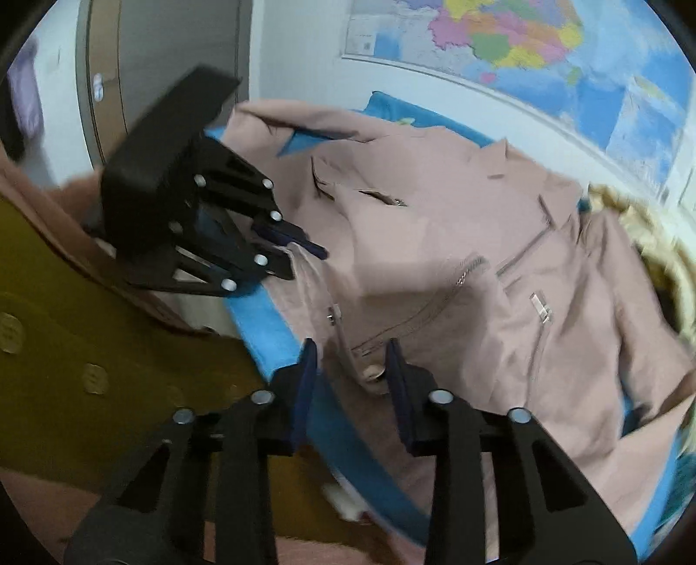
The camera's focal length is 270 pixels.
From the lens, the surface at x=175, y=422 is about 62 mm away.
By my estimate, the surface at x=288, y=87 is 913 mm from the camera.
In this image, the depth of the surface at x=457, y=110 is roughly 474 mm.
From the viewpoint of this photo, the surface at x=243, y=136 is 348 mm away.
